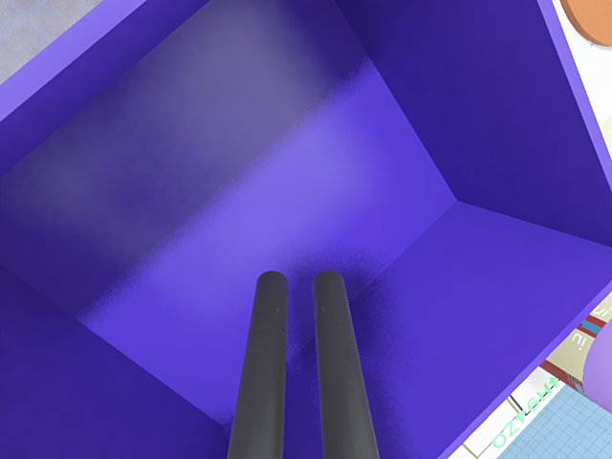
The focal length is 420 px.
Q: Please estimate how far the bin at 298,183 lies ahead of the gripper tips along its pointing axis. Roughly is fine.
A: 3 inches
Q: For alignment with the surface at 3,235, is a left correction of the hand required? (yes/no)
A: yes
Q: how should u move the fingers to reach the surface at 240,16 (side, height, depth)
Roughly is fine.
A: 1 inch to the left, 3 inches up, 3 inches forward
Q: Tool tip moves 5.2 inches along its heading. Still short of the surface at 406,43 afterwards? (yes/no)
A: no
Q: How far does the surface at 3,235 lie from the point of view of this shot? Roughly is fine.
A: 6 inches
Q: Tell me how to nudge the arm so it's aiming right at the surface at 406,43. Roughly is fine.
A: 1 inch to the right, 2 inches up
